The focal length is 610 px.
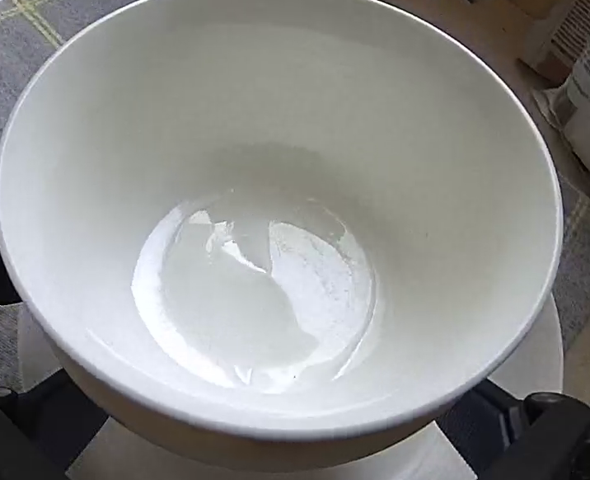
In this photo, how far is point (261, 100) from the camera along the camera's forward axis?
0.476 feet

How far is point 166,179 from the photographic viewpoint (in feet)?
0.462

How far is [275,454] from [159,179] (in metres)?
0.076

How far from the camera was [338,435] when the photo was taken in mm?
80

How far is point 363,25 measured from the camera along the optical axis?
5.33 inches

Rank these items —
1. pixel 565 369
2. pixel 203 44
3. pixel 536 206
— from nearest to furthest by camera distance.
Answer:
pixel 536 206
pixel 203 44
pixel 565 369

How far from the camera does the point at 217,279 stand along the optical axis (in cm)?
13.8

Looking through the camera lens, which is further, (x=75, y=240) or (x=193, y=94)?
(x=193, y=94)

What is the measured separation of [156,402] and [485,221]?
76mm

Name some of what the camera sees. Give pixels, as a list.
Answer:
- plate (538, 355)

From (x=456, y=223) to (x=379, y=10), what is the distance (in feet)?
0.168

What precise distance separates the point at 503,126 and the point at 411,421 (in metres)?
0.068

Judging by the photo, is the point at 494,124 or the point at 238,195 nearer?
the point at 494,124

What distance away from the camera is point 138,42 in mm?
126

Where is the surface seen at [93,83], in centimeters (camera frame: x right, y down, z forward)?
(-4.2, -3.2, 11.9)

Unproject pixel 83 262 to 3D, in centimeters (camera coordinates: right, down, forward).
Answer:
(-4.2, 0.5, 11.7)

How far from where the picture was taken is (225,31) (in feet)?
0.443

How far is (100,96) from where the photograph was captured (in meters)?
0.122
